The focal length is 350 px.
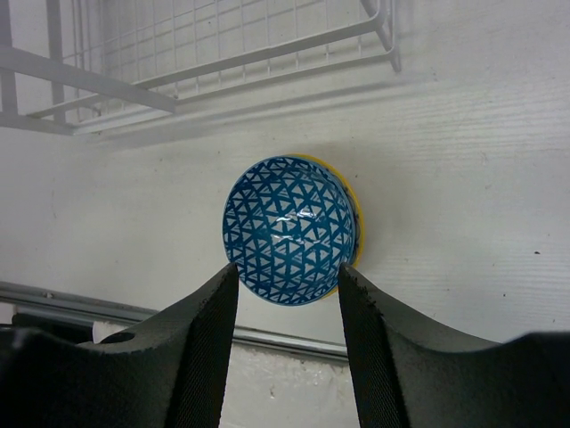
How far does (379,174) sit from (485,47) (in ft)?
0.407

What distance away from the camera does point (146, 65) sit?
1.374 feet

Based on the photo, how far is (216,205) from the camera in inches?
15.16

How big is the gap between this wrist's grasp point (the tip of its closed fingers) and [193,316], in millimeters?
66

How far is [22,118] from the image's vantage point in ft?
1.119

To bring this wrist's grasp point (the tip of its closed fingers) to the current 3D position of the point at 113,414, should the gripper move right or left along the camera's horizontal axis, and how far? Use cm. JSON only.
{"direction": "left", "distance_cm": 2.5}

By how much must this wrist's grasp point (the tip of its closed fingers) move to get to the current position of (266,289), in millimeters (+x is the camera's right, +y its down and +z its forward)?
(-19, 40, 140)

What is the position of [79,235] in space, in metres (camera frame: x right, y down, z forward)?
(-0.303, 0.023, 0.495)

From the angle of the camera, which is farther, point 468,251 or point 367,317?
point 468,251

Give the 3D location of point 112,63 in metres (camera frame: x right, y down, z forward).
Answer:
(-0.229, -0.199, 0.443)

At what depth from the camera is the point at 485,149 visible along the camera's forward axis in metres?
0.270

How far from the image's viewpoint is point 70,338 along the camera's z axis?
50.0 centimetres

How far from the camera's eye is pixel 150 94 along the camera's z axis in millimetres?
287

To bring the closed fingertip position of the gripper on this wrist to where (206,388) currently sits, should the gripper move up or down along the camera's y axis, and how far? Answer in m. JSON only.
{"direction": "down", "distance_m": 0.026}

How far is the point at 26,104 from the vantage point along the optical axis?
0.533 m

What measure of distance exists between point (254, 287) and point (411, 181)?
159 mm

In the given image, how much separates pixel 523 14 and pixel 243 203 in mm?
257

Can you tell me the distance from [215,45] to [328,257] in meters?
0.258

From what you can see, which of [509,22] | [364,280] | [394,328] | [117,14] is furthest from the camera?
[117,14]

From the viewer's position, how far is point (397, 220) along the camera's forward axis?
0.302 metres

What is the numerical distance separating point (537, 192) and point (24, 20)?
0.696 meters

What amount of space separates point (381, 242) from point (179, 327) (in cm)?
25.2

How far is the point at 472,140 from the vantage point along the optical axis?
27.4 centimetres

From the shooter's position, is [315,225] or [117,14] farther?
[117,14]

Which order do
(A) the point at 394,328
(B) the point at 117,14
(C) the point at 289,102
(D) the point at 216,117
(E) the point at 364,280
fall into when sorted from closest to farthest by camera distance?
1. (A) the point at 394,328
2. (E) the point at 364,280
3. (C) the point at 289,102
4. (D) the point at 216,117
5. (B) the point at 117,14

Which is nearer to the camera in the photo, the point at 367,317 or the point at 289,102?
the point at 367,317

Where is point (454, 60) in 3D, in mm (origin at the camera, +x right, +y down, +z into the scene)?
(129, -126, 276)
